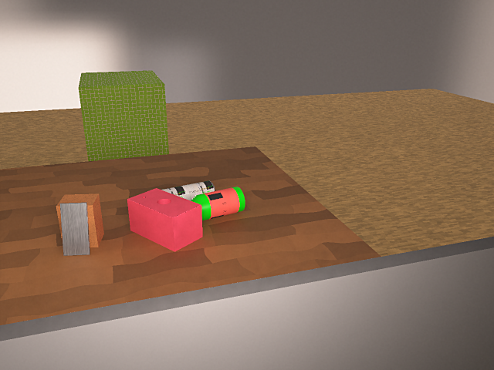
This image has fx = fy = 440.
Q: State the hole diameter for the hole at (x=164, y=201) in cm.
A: 3.0 cm.
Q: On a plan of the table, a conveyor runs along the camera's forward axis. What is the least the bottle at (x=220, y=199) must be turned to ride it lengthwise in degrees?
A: 60°.
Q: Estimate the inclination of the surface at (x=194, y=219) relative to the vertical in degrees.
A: 0°.
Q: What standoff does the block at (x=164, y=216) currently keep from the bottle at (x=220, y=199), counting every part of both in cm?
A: 0.7 cm.
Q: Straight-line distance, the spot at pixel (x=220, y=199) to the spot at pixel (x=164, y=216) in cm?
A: 16.8 cm.
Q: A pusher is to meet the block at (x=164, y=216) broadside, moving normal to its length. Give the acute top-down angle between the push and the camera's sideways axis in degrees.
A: 51°.
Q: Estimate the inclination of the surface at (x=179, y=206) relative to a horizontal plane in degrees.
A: 0°.
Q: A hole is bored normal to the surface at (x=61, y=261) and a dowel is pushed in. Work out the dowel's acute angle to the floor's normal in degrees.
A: 0°.
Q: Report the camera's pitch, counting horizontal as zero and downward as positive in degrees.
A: 22°.
